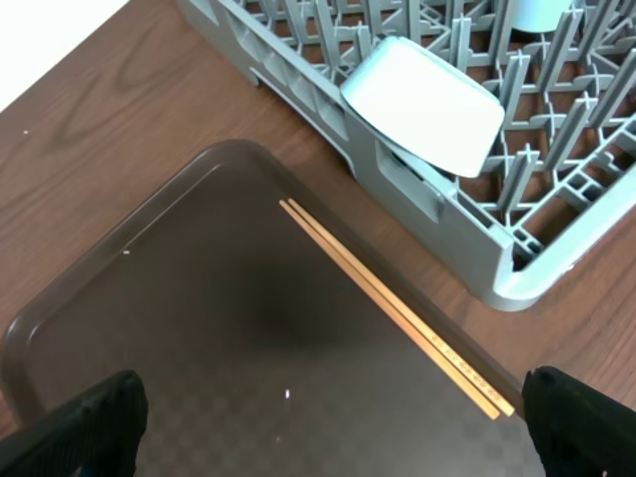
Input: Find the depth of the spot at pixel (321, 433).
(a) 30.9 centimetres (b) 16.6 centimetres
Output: a
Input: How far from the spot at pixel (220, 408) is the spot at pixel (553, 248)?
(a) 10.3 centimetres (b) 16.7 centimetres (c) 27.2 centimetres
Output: c
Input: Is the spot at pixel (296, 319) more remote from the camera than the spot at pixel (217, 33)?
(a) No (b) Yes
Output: a
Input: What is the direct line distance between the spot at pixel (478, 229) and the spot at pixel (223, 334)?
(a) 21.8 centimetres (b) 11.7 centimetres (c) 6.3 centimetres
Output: a
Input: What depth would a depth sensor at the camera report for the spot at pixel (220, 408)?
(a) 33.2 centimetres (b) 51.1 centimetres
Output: a
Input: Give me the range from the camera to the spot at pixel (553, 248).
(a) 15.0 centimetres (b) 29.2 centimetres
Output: b
